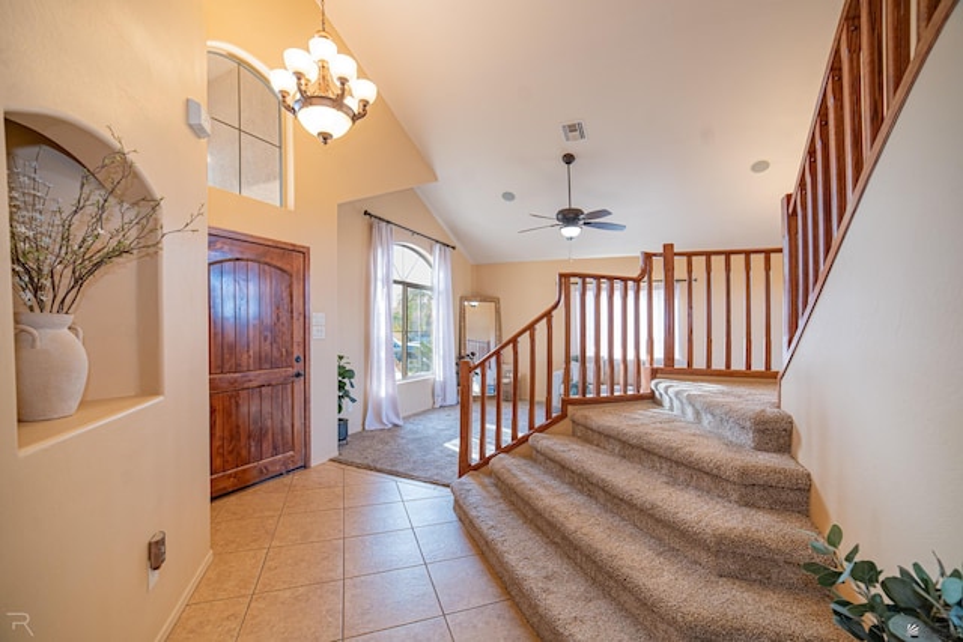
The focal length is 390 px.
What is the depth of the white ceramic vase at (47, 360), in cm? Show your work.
Edges: (50, 313), (54, 420)
True size ≈ 34.3 cm
Size in pixels = √((54 - 50)² + (420 - 313)²) = 107 px
Distance = focal length × true size / size in pixels = 390 × 34.3 / 107 = 125.0 cm
